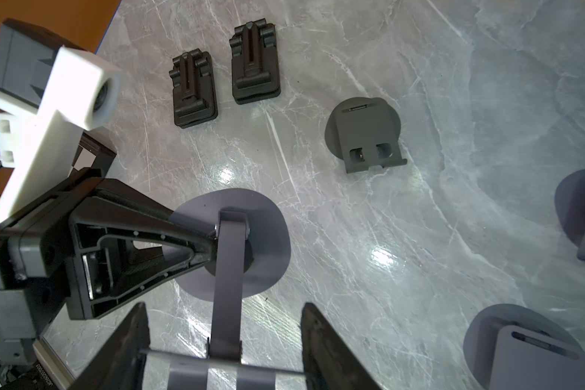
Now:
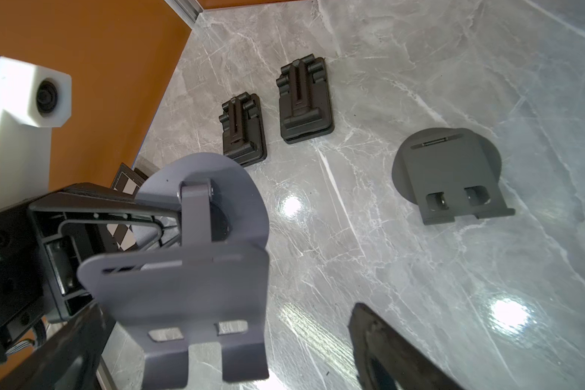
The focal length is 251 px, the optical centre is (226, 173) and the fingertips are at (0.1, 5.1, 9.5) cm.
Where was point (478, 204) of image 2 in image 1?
[384, 157]
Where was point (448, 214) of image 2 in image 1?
[364, 165]
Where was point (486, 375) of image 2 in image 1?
[378, 280]
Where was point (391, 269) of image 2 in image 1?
[319, 211]
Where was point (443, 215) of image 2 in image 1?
[361, 166]
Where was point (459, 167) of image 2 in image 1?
[374, 129]
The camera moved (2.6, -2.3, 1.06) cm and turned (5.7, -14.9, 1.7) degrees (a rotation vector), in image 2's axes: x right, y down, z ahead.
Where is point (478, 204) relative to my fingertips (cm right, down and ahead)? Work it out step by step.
In image 1: (384, 157)
Lens distortion: small, but non-square pixels can throw off triangulation
Depth by eye ≈ 22.4 cm
Right of the camera ≈ 22.6 cm
Down from the camera ≈ 2.6 cm
Offset = (right, down, depth) - fingertips = (22.6, 2.6, 22.4) - (0.1, 5.1, 9.5) = (22.5, -2.5, 12.9) cm
Between the fingers? no
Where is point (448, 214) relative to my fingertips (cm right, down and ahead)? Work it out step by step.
In image 1: (364, 165)
Lens distortion: small, but non-square pixels can throw off triangulation
Depth by eye ≈ 23.0 cm
Right of the camera ≈ 20.4 cm
Down from the camera ≈ 3.5 cm
Offset = (right, down, depth) - fingertips = (20.4, 3.5, 23.0) - (0.1, 5.1, 9.5) = (20.3, -1.6, 13.5) cm
Between the fingers? no
